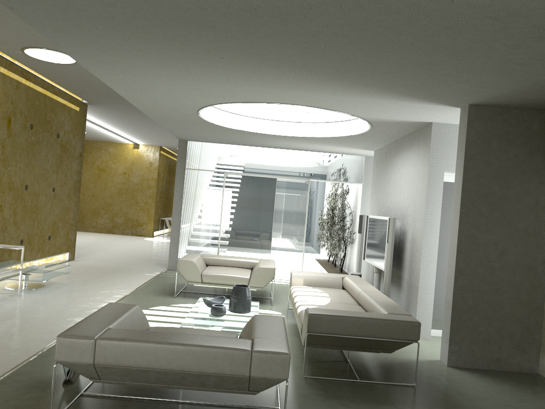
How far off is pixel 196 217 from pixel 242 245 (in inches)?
44.2

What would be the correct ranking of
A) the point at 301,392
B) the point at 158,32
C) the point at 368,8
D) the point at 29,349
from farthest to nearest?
the point at 29,349 > the point at 301,392 > the point at 158,32 > the point at 368,8

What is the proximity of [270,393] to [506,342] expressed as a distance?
2.66 m

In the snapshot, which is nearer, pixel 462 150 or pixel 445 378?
pixel 445 378

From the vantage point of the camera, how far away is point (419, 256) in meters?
5.97

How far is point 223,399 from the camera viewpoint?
358 cm

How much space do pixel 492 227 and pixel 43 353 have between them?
14.8 feet

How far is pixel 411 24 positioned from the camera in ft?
9.74

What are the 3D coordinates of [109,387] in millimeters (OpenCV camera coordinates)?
(-1242, 1400, 3605)

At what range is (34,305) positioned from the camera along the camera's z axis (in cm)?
588

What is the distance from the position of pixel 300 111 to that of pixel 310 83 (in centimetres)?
268

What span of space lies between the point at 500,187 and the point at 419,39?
232 cm

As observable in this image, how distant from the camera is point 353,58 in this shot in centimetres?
371

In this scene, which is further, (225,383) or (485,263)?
(485,263)

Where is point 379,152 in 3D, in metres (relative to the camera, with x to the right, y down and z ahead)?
(1.95, -0.96, 8.62)

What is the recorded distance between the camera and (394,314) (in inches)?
173

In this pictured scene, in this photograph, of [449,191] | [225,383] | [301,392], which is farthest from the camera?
[449,191]

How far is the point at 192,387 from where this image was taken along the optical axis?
3.12 metres

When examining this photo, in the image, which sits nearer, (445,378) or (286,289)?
(445,378)

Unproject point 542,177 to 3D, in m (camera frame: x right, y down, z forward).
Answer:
(2.78, -0.28, 4.86)

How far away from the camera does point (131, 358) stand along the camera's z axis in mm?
2949

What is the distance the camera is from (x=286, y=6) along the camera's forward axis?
9.39 feet

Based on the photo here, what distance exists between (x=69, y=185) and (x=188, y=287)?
3.55m
